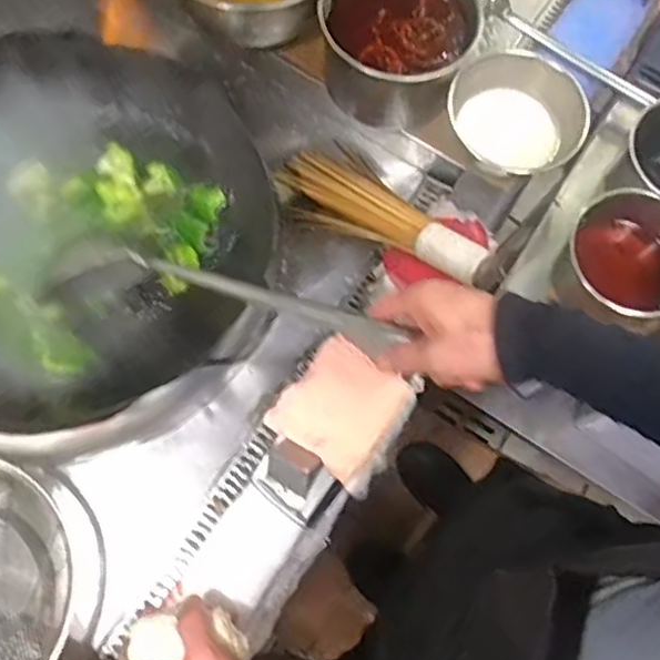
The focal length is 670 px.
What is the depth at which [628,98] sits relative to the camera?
893mm

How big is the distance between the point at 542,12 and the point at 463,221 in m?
0.424

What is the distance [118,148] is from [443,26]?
1.403ft

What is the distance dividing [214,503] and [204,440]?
76 millimetres

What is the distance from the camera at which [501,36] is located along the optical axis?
0.971 m

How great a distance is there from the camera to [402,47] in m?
0.805

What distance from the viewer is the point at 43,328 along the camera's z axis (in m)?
0.752

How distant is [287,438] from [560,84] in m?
0.544

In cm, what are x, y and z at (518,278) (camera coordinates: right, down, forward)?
(24.4, -6.7, 86.6)

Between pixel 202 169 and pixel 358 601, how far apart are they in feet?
3.348

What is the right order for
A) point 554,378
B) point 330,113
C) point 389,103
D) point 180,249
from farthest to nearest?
point 330,113
point 389,103
point 180,249
point 554,378

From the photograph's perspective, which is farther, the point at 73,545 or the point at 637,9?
the point at 637,9

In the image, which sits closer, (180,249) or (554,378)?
(554,378)

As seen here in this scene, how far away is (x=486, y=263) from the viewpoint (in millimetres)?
738

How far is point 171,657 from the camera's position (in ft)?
2.003

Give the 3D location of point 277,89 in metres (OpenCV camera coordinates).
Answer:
(-0.074, -0.343, 0.948)

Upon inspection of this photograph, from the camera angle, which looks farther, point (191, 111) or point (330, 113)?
point (330, 113)

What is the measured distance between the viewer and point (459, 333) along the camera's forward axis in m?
0.502

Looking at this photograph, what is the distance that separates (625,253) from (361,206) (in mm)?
353

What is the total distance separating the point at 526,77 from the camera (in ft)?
2.760

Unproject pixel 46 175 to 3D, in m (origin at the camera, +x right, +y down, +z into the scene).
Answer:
(-0.325, -0.177, 0.770)

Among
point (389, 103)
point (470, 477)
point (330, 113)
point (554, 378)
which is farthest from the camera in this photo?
point (470, 477)

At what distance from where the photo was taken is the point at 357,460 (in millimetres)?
752
